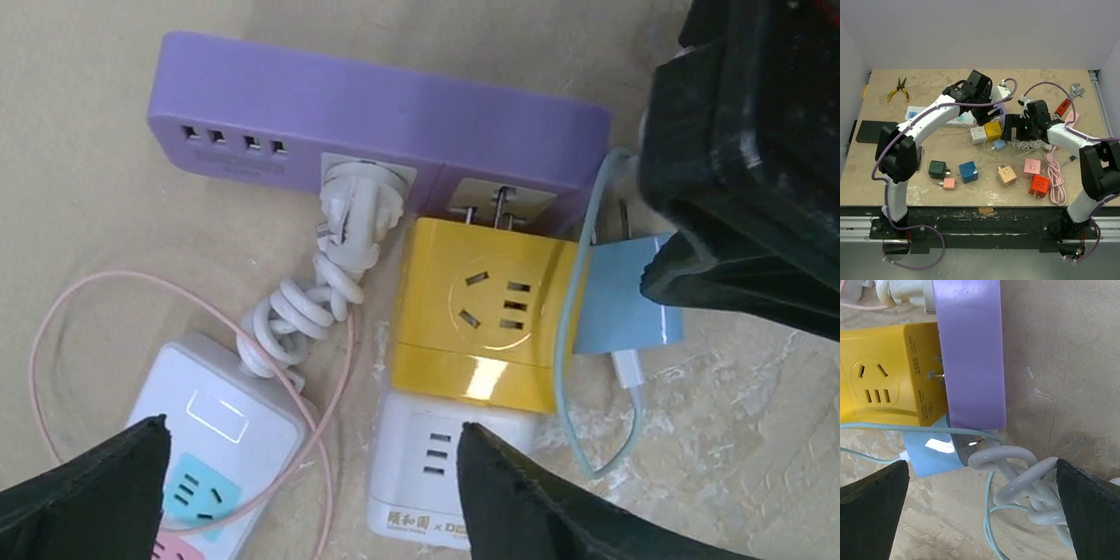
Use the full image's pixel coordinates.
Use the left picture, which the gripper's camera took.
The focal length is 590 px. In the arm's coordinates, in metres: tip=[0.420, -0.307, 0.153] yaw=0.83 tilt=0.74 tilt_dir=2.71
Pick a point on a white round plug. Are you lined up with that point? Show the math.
White round plug: at (358, 220)
Going straight down, the gripper lands at: (380, 367)
Error right in the picture ≈ -0.005 m
Error up in the picture ≈ 0.055 m
Picture right, in the arm's axes = (cos(yaw), sin(yaw)) = (cos(0.83), sin(0.83)) = (0.675, 0.738)
Picture up, in the arm's axes = (-sin(yaw), cos(yaw)) = (-0.738, 0.675)
Move = error right × picture right + error up × picture up = -0.005 × (0.675, 0.738) + 0.055 × (-0.738, 0.675) = (-0.044, 0.033) m
New position = tip + move = (0.420, -0.307) + (-0.044, 0.033) = (0.376, -0.274) m
Length of the move = √((-0.044)² + 0.033²) = 0.055 m
Lined up (within 0.02 m)? 0.055 ≥ 0.02, so no
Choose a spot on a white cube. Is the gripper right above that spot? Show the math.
White cube: at (442, 474)
Going straight down, the gripper lands at: (380, 367)
Error right in the picture ≈ 0.027 m
Error up in the picture ≈ -0.037 m
Picture right, in the arm's axes = (cos(yaw), sin(yaw)) = (cos(0.83), sin(0.83)) = (0.675, 0.738)
Picture up, in the arm's axes = (-sin(yaw), cos(yaw)) = (-0.738, 0.675)
Move = error right × picture right + error up × picture up = 0.027 × (0.675, 0.738) + (-0.037) × (-0.738, 0.675) = (0.046, -0.005) m
New position = tip + move = (0.420, -0.307) + (0.046, -0.005) = (0.466, -0.312) m
Length of the move = √(0.046² + (-0.005)²) = 0.046 m
Lined up (within 0.02 m)? 0.046 ≥ 0.02, so no
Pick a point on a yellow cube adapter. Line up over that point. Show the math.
Yellow cube adapter: at (475, 309)
Going straight down, the gripper lands at: (380, 367)
Error right in the picture ≈ 0.037 m
Error up in the picture ≈ 0.025 m
Picture right, in the arm's axes = (cos(yaw), sin(yaw)) = (cos(0.83), sin(0.83)) = (0.675, 0.738)
Picture up, in the arm's axes = (-sin(yaw), cos(yaw)) = (-0.738, 0.675)
Move = error right × picture right + error up × picture up = 0.037 × (0.675, 0.738) + 0.025 × (-0.738, 0.675) = (0.007, 0.044) m
New position = tip + move = (0.420, -0.307) + (0.007, 0.044) = (0.427, -0.263) m
Length of the move = √(0.007² + 0.044²) = 0.045 m
Lined up before the move (within 0.02 m)? 0.045 ≥ 0.02, so no
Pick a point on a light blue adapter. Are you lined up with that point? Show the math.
Light blue adapter: at (617, 294)
Going straight down, the gripper lands at: (380, 367)
Error right in the picture ≈ 0.088 m
Error up in the picture ≈ 0.029 m
Picture right, in the arm's axes = (cos(yaw), sin(yaw)) = (cos(0.83), sin(0.83)) = (0.675, 0.738)
Picture up, in the arm's axes = (-sin(yaw), cos(yaw)) = (-0.738, 0.675)
Move = error right × picture right + error up × picture up = 0.088 × (0.675, 0.738) + 0.029 × (-0.738, 0.675) = (0.038, 0.085) m
New position = tip + move = (0.420, -0.307) + (0.038, 0.085) = (0.458, -0.222) m
Length of the move = √(0.038² + 0.085²) = 0.093 m
Lined up (within 0.02 m)? 0.093 ≥ 0.02, so no
